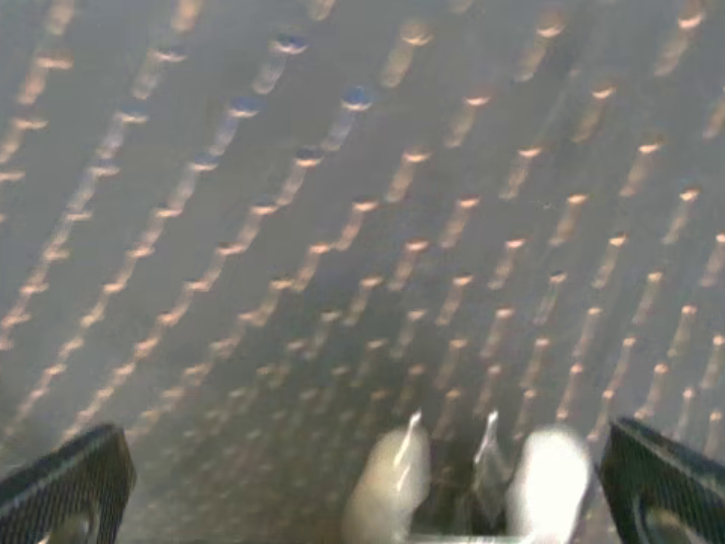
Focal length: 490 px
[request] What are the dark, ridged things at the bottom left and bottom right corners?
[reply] The gripper's fingers
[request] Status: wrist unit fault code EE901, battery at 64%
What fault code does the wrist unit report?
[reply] The wrist unit reports fault code EE901.
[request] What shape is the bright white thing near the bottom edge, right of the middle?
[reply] It is a rounded, elongated blob shape.
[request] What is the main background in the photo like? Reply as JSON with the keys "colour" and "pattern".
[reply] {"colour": "dark grey", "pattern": "rows of small repeated marks"}
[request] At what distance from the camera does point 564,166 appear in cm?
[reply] 11.6
